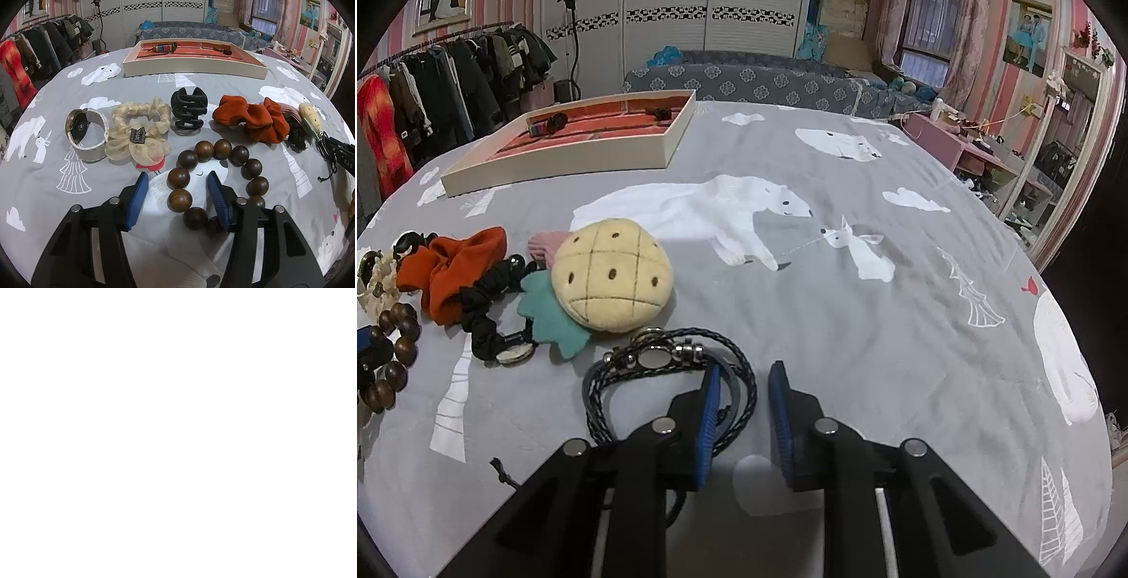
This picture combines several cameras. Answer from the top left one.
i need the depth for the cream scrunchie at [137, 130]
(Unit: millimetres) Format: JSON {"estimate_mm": 135}
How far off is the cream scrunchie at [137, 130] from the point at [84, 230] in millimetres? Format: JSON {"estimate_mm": 104}
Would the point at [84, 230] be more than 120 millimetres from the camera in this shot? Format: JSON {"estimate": false}
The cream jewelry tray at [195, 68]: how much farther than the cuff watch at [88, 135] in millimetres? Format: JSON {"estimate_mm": 95}
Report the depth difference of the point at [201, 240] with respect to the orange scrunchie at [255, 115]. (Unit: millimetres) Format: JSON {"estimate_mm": -27}
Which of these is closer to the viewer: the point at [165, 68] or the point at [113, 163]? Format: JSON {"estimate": "point at [113, 163]"}
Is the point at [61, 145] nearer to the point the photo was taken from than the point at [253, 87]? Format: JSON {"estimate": true}
